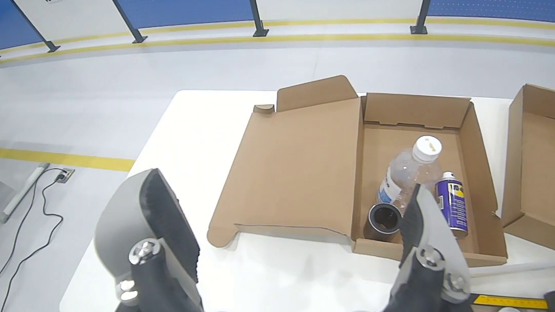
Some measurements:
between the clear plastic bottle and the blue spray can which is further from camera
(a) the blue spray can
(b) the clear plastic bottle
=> (a) the blue spray can
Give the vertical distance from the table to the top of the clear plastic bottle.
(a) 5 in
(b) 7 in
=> (b) 7 in
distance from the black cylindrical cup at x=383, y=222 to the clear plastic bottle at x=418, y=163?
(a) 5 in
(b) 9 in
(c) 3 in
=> (a) 5 in
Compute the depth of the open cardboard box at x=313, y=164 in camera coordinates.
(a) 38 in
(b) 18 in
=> (b) 18 in
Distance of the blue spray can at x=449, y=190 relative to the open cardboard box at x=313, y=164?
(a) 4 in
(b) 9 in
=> (b) 9 in
